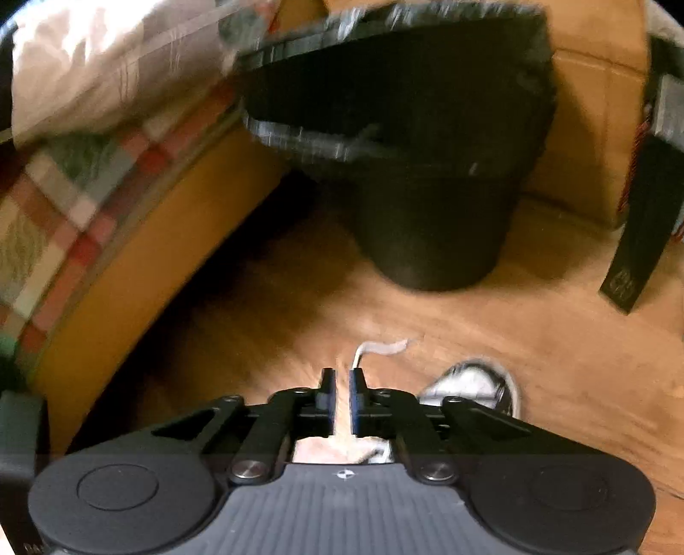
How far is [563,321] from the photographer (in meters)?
0.286

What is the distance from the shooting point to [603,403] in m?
0.223

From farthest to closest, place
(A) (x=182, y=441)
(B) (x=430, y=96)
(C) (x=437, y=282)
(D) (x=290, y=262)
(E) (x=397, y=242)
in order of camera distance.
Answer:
(D) (x=290, y=262), (C) (x=437, y=282), (E) (x=397, y=242), (B) (x=430, y=96), (A) (x=182, y=441)

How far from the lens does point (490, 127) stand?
0.490 feet

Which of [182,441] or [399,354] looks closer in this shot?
[182,441]

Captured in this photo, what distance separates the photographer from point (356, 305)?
1.264 ft

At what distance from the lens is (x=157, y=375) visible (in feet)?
1.392

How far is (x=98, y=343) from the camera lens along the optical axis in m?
0.303

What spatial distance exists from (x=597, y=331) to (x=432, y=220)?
22.9 centimetres

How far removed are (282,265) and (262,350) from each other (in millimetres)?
140

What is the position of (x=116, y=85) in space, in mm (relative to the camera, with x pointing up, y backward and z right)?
(193, -177, -200)

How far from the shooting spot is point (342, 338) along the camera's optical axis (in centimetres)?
36.5

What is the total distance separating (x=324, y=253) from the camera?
455 millimetres

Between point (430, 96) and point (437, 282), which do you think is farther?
point (437, 282)

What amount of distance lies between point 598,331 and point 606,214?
179mm

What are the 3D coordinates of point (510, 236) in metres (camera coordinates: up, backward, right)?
(0.086, -0.370, 0.220)

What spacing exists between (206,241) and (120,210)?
130mm

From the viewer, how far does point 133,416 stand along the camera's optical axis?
391 millimetres

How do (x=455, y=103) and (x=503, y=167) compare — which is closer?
(x=455, y=103)

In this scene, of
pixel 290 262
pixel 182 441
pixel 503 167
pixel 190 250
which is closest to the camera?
pixel 182 441

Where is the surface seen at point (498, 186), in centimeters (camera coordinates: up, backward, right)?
(9.1, -21.6, 12.2)

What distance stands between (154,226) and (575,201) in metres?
0.548

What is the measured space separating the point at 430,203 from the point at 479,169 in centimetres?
5.4
